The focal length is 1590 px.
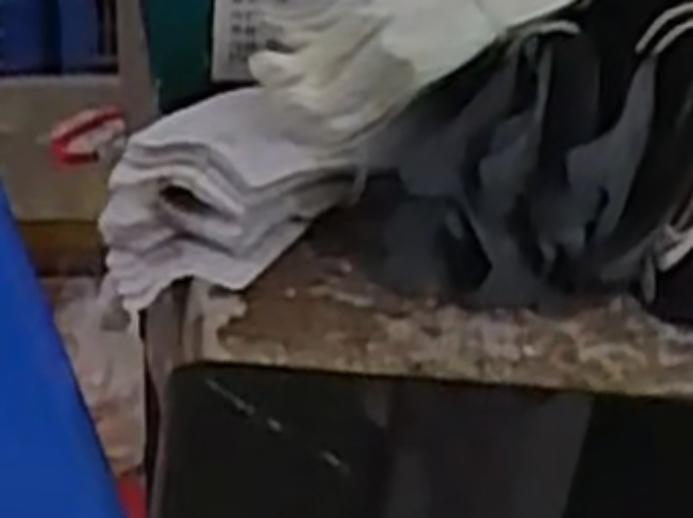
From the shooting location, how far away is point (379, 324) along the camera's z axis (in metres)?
0.491

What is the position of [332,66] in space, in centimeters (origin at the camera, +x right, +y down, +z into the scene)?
(-0.5, -6.1, 51.2)

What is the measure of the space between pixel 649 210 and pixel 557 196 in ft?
0.110

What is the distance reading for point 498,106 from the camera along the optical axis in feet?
1.606

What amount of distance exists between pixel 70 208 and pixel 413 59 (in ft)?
2.539

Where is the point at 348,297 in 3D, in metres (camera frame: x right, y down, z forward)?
(0.001, 0.012, 0.501)

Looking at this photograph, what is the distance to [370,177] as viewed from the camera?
20.95 inches

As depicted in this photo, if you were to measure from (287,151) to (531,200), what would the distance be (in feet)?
0.265

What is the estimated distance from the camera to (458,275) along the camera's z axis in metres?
0.492

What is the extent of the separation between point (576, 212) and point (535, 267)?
0.072 ft

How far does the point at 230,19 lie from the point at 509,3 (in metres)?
0.112

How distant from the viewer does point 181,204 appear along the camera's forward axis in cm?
49.8

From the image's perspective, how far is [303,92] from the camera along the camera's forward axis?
1.685 feet

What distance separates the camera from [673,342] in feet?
1.638

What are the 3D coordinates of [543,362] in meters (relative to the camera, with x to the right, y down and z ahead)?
(0.058, 0.031, 0.478)

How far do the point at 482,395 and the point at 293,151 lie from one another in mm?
111

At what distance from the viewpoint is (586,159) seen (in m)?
0.483

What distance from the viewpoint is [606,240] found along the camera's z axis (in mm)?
498
